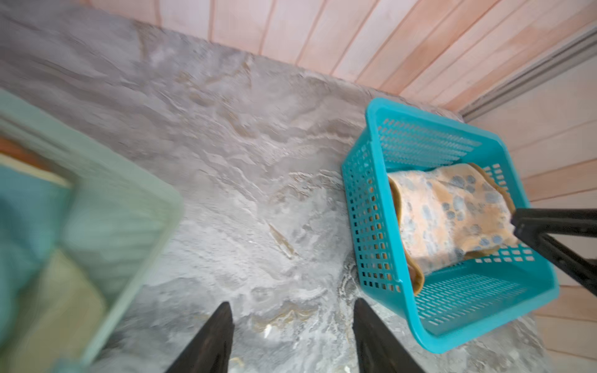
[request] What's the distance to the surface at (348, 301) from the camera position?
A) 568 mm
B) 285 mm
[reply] B)
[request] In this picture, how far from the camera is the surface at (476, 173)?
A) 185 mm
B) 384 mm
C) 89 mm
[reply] B)
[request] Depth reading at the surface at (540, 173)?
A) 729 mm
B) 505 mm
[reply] B)
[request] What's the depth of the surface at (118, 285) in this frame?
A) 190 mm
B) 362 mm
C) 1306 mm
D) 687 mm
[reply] A)
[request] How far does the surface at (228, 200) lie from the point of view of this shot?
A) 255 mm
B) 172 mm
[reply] A)
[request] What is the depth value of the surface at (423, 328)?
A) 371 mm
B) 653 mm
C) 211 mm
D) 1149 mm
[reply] C)
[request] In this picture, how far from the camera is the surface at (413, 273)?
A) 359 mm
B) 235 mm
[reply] B)
